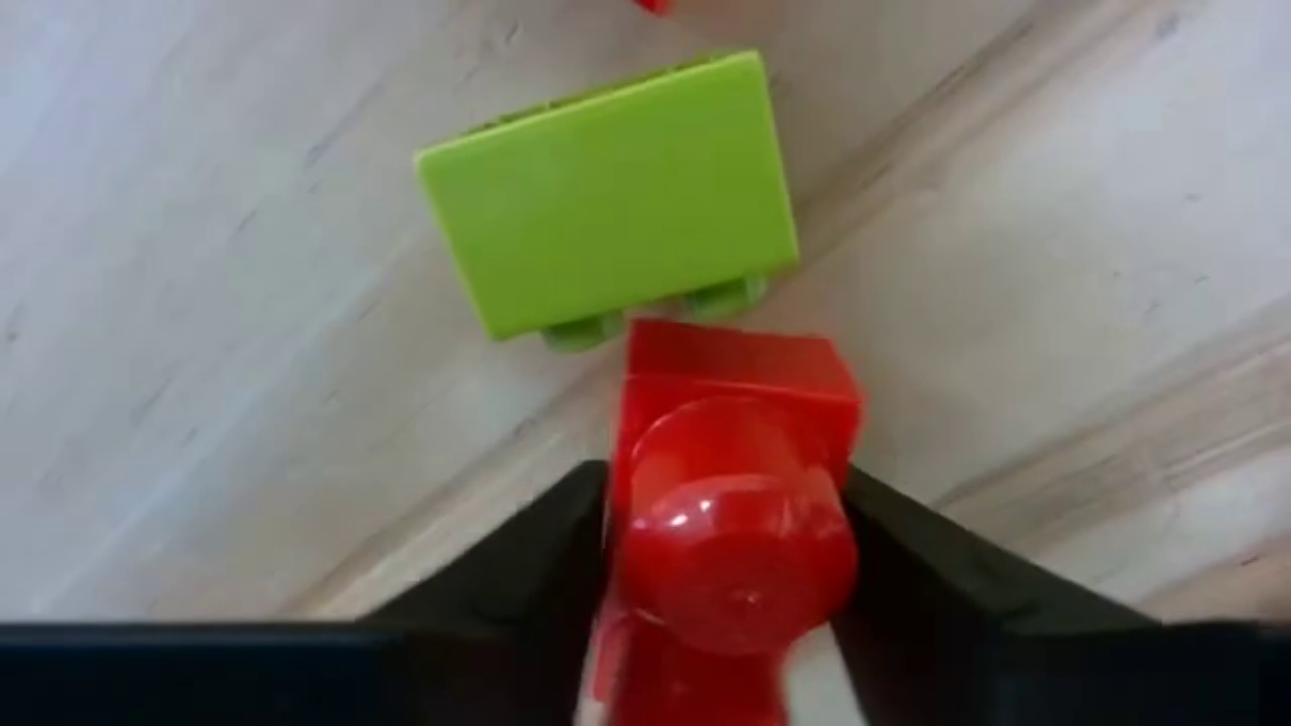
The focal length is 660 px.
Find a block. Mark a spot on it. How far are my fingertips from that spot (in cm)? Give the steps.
Where the fingertips would meet: at (711, 482), depth ≈ 11.0 cm
Block: at (612, 198), depth ≈ 5.8 cm
Ahead = object depth - fingertip depth = 5.8 - 11.0 = -5.2 cm
Right of the fingertips ≈ -1.4 cm
Down from the fingertips ≈ -3.4 cm
Total distance = √(ahead² + right² + down²) = √((-5.2)² + (-1.4)² + (-3.4)²) = 6.4 cm
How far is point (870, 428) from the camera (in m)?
0.104
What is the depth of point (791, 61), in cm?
8.1
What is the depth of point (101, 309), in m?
0.100
